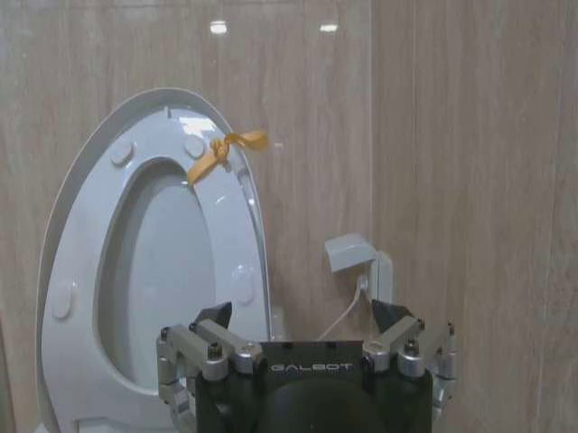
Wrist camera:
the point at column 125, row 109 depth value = 526 millimeters.
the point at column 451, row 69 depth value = 414 millimeters.
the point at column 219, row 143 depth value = 480 millimeters.
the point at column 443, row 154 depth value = 434 millimeters.
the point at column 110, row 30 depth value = 705 millimeters.
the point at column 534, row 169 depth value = 283 millimeters.
